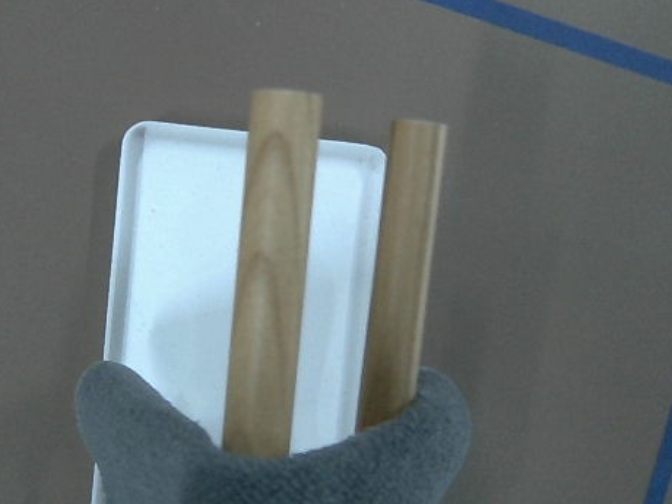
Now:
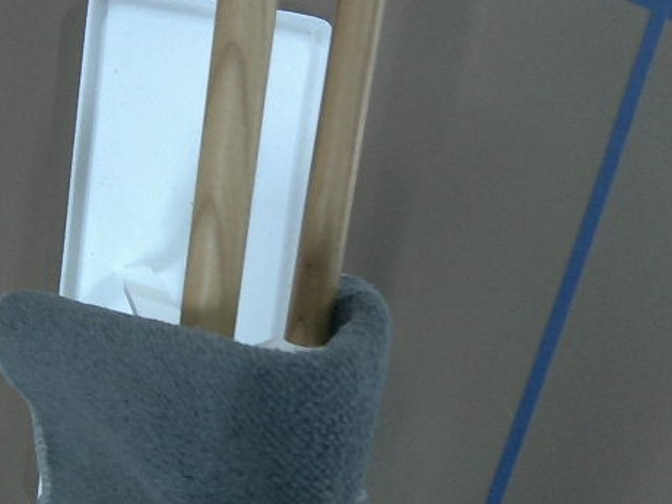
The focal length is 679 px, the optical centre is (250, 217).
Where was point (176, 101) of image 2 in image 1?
[217, 240]
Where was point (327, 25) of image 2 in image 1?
[381, 153]
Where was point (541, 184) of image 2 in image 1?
[635, 312]
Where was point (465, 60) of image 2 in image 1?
[538, 179]
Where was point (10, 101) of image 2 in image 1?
[42, 249]
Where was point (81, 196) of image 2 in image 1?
[116, 347]
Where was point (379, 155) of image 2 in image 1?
[444, 288]
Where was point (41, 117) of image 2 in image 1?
[74, 264]
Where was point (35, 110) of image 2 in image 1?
[68, 257]
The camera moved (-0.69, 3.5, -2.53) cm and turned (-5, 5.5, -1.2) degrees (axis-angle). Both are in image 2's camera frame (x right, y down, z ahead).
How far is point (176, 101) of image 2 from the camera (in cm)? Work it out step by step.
Match in image 1: (217, 240)
Lens distortion: small
Without the rotation = (217, 240) rotated by (5, -5.5, 1.2) degrees = (151, 179)
Disparity in y = 179 − 101 = 78 px
Pixels from centre = 179 − 217 = -38 px
Depth = (focal length × move down − pixels from centre × move ahead) ÷ disparity = (679 × 3.5 − (-38) × (-2.53)) ÷ 78 = (2376.5 − 96.14) ÷ 78 = 2280.36 ÷ 78 = 29.2 cm
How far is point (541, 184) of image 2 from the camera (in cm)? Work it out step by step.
Match in image 1: (635, 312)
Lens distortion: small
Without the rotation = (635, 312) rotated by (5, -5.5, 1.2) degrees = (549, 256)
Disparity in y = 256 − 184 = 72 px
Pixels from centre = 256 − 217 = 39 px
Depth = (focal length × move down − pixels from centre × move ahead) ÷ disparity = (679 × 3.5 − 39 × (-2.53)) ÷ 72 = (2376.5 − (-98.67)) ÷ 72 = 2475.17 ÷ 72 = 34.4 cm
